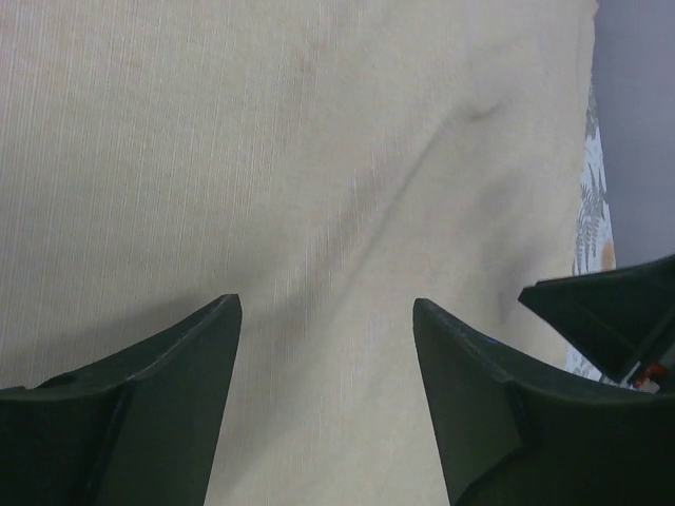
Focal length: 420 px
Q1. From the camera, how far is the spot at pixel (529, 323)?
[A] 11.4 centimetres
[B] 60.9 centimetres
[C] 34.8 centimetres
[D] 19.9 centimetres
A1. C

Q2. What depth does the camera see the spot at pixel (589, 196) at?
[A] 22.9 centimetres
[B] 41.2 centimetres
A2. B

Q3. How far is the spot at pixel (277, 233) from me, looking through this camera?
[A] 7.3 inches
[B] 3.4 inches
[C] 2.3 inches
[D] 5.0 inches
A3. A

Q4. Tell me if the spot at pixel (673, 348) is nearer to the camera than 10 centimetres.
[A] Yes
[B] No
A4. B

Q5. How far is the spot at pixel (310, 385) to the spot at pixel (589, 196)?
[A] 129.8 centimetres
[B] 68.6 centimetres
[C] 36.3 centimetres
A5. C

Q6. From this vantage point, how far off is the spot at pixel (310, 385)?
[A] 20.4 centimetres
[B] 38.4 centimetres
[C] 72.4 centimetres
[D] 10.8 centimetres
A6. A

